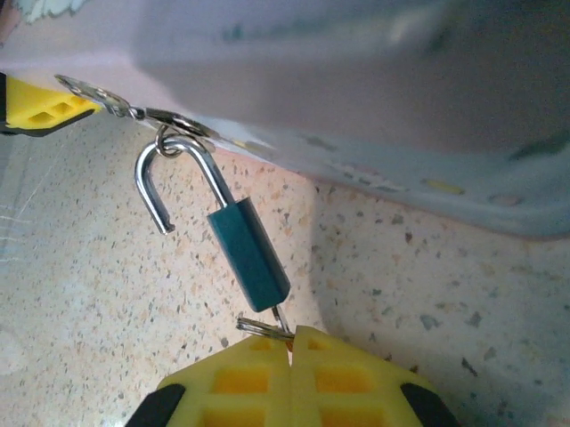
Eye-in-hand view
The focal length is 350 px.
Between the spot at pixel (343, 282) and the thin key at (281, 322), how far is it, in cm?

About 2.1 centimeters, straight-line.

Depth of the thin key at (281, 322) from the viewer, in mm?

I'd say 92 millimeters.

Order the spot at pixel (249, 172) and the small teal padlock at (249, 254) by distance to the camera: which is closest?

The small teal padlock at (249, 254), I think.

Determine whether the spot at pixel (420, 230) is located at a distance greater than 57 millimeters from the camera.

Yes

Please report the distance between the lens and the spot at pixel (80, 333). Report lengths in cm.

It's about 19.3 centimeters away.

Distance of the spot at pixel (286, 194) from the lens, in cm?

It's about 12.0 centimeters away.

